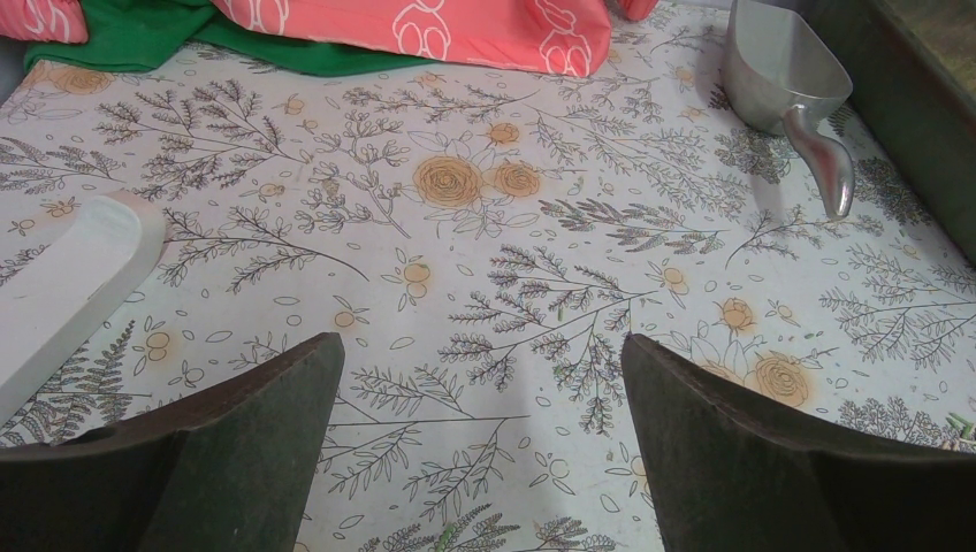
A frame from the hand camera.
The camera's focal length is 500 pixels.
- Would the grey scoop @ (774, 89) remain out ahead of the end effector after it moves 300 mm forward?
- nope
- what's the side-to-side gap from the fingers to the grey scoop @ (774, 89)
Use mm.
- right: 183 mm
